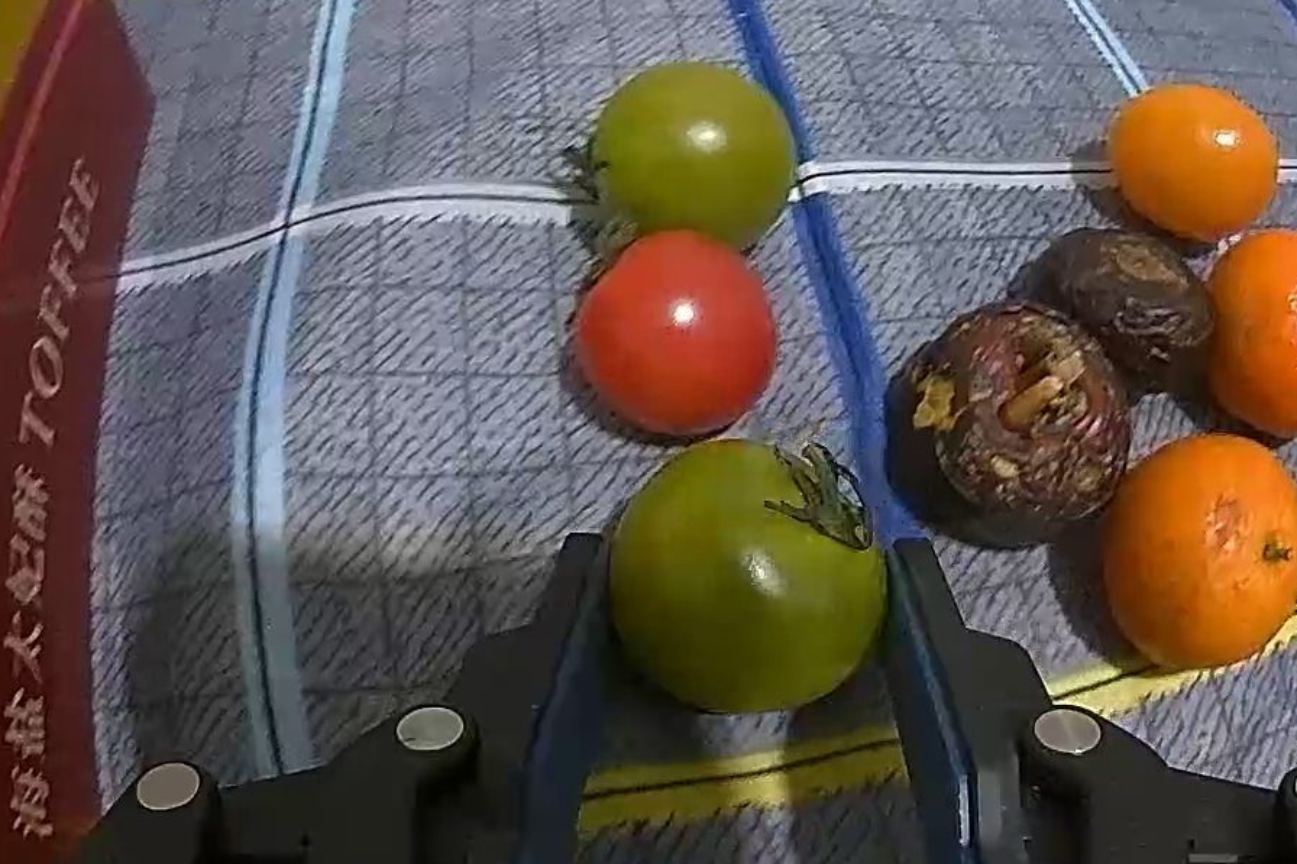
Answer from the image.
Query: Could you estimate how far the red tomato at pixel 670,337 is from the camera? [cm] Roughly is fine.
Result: 13 cm.
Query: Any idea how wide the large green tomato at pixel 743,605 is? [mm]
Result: 35 mm.
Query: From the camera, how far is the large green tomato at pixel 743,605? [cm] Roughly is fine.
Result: 10 cm.
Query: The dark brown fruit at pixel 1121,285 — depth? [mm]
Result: 148 mm.
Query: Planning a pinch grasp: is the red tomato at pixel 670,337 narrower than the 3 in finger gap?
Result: Yes.
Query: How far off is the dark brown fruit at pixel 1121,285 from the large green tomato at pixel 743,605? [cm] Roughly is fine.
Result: 9 cm.
